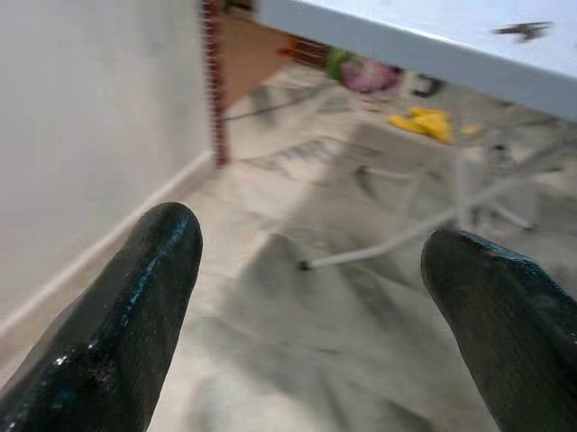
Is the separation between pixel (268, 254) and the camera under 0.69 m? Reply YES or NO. NO
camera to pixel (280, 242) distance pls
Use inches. 43.6 in
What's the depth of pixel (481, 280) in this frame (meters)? 0.079 m
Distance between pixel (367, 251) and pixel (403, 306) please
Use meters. 0.184 m
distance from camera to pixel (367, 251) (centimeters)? 97.2 cm
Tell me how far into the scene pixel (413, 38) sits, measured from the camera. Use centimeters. 40.7 cm
